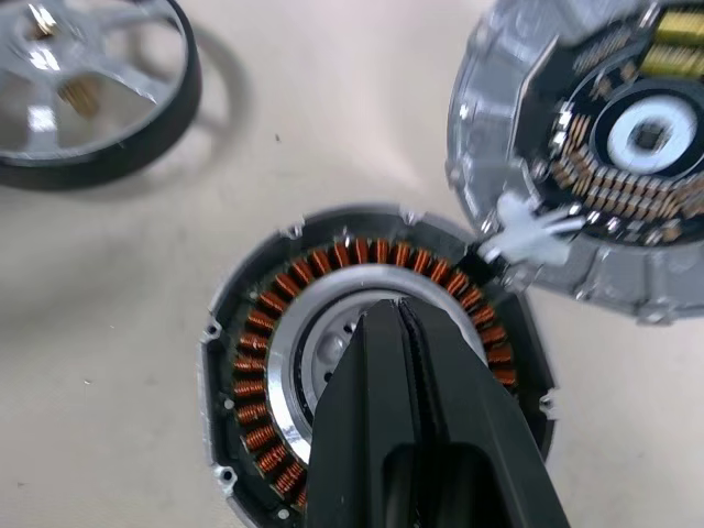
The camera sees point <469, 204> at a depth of 0.117 metres.
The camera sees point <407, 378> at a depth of 0.068 metres.
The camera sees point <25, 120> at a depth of 0.145 metres.
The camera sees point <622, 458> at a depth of 0.134 metres.
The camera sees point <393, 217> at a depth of 0.123 metres.
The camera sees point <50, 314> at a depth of 0.123 metres.
